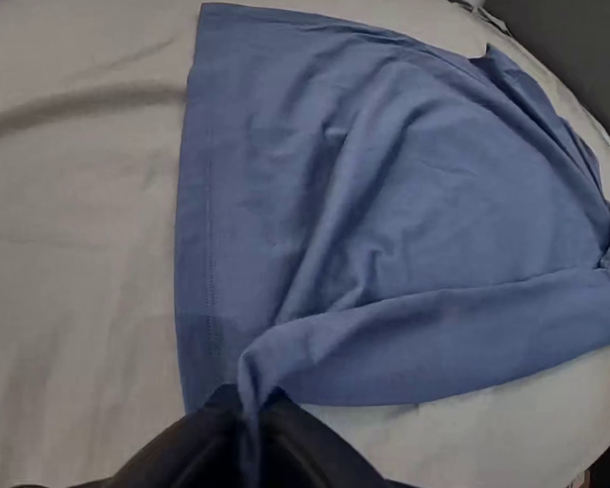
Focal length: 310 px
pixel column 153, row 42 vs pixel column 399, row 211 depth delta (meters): 0.064
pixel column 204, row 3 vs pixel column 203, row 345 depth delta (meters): 0.228
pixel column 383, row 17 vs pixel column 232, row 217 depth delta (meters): 0.308
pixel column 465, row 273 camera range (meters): 0.197
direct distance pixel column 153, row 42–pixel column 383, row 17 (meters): 0.435
